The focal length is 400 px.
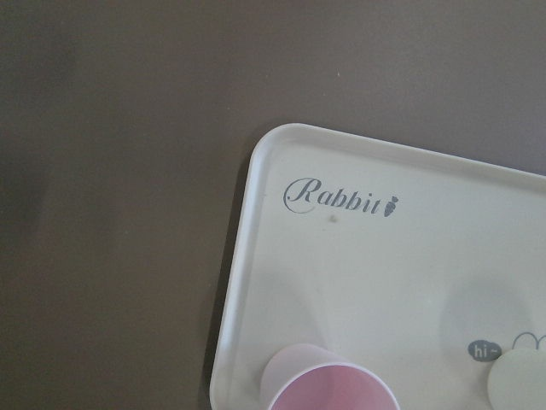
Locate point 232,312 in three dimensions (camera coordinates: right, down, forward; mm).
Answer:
(-29, 73, 278)

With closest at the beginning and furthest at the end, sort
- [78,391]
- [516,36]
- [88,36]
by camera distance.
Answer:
[78,391]
[88,36]
[516,36]

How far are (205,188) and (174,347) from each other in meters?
0.112

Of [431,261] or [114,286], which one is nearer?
[114,286]

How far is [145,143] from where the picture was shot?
0.930 ft

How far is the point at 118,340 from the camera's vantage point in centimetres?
26.9

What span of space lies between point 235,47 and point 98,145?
0.124 meters

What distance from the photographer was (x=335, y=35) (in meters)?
0.311

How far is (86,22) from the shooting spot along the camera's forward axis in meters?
0.285

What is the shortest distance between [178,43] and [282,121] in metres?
0.095

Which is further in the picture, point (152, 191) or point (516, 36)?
point (516, 36)

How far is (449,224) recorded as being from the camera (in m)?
0.309

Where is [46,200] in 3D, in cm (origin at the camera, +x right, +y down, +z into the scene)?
(-15.5, -0.5, 27.1)

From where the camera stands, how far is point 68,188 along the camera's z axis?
0.274m

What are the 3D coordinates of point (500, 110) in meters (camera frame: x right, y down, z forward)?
(0.186, -0.079, 0.325)

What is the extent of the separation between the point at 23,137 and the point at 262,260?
186mm

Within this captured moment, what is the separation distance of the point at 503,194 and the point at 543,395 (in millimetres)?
146

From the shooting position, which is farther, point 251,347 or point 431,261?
point 431,261

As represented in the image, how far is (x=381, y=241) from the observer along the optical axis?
0.300 meters

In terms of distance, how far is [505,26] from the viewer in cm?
33.3

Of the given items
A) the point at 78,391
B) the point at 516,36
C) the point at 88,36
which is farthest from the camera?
the point at 516,36

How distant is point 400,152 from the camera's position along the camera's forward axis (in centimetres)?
30.4

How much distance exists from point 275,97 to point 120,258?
0.528 feet
